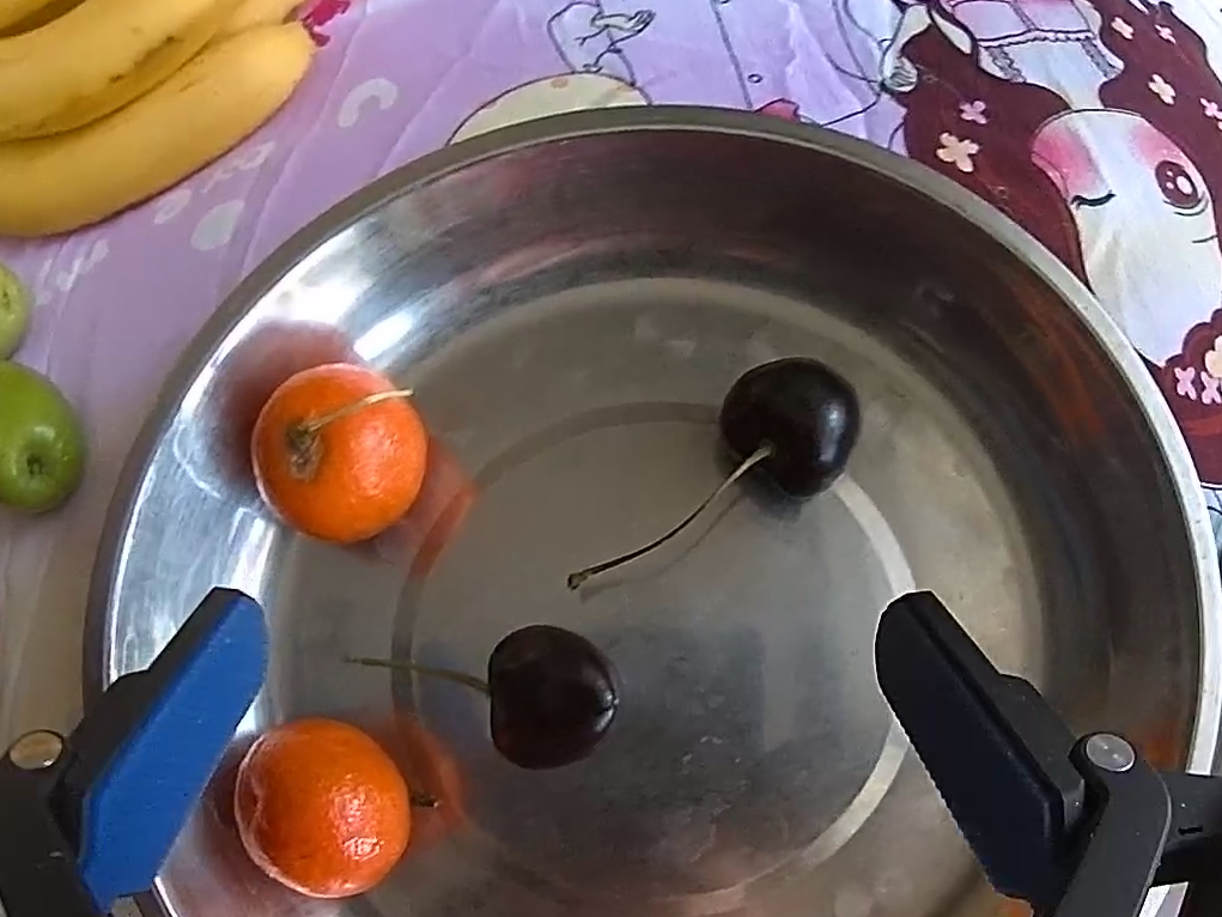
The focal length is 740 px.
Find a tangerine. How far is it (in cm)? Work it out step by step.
Position in the image: (335, 439)
Edges: (318, 538), (361, 366)
Span in pixels = √((361 − 318)² + (538 − 366)²) = 177 px
Actual span ≈ 3.6 cm
Distance = focal length × actual span / span in pixels = 740 × 3.6 / 177 = 15.1 cm
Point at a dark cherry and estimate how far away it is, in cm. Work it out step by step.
Position in the image: (794, 412)
Edges: (738, 377), (847, 461)
Span in pixels = √((847 − 738)² + (461 − 377)²) = 138 px
Actual span ≈ 2.8 cm
Distance = focal length × actual span / span in pixels = 740 × 2.8 / 138 = 15.0 cm
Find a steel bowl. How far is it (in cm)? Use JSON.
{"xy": [747, 893], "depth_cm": 12.1}
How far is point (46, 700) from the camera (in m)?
0.146
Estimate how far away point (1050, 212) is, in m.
0.168
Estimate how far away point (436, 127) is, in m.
0.203
